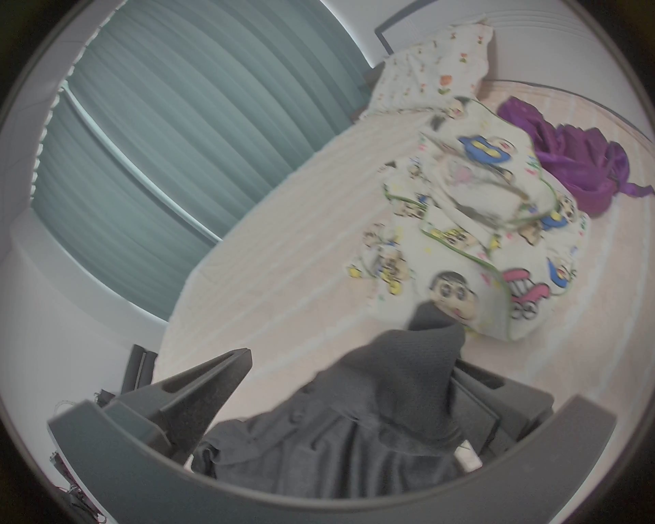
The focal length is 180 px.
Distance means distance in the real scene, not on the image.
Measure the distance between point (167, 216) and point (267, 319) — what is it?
1.522m

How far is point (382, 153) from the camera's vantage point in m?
0.432

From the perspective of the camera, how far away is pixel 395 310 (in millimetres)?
170

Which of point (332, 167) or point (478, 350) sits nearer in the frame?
point (478, 350)

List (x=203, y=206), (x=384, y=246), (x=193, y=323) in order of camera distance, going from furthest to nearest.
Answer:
(x=203, y=206), (x=193, y=323), (x=384, y=246)

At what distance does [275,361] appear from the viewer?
243mm

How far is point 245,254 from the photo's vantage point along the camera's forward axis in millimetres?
586

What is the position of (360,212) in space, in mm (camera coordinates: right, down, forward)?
(65, -98, 334)

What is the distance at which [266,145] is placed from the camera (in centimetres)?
106.7

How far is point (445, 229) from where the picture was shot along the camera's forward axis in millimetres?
162

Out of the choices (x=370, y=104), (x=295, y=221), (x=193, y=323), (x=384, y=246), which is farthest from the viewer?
(x=370, y=104)

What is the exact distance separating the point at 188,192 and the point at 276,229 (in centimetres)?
113.1

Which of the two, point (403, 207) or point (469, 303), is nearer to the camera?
point (469, 303)

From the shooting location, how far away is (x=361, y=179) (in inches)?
16.20

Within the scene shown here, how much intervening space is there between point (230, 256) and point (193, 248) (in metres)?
1.031

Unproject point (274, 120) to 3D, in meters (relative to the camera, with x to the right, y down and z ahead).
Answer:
(-0.355, -0.963, 0.975)

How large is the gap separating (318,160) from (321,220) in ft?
1.775

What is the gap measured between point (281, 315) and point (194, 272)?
3.750 feet

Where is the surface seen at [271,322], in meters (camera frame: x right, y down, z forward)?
(-0.100, 0.108, 0.300)

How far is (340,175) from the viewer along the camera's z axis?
1.636 ft

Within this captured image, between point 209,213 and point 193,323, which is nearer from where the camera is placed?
point 193,323

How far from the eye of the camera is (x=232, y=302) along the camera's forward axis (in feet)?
1.444

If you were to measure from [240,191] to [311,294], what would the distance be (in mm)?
1272
